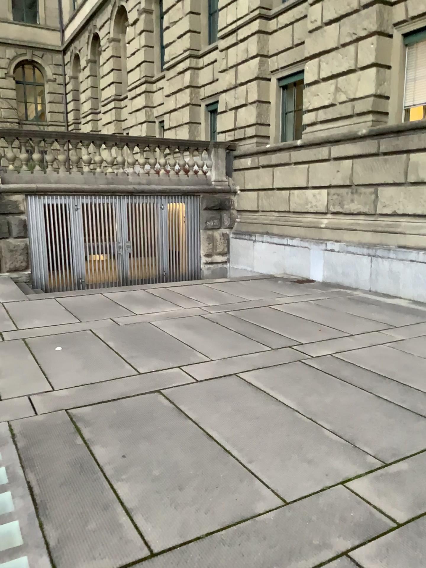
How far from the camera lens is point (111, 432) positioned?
3125mm

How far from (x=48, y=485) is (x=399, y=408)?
8.08ft

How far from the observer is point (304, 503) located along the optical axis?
241 centimetres

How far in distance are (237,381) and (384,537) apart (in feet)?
6.49

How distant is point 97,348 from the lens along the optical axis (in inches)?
190

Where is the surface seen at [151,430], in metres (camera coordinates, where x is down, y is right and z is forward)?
(1.03, -0.41, 3.16)

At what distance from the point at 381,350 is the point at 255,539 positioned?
3059mm

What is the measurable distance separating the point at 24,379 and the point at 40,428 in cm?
96

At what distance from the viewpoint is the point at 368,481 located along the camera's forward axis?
8.50 feet

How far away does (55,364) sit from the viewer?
14.4ft

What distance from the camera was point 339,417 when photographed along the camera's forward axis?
132 inches

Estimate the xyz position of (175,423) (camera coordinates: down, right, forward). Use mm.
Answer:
(1013, -255, 3266)

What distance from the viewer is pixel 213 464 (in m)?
2.77

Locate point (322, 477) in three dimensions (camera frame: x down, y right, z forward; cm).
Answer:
(112, 61, 263)

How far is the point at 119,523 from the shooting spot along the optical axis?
225cm

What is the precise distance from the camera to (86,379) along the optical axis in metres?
4.02
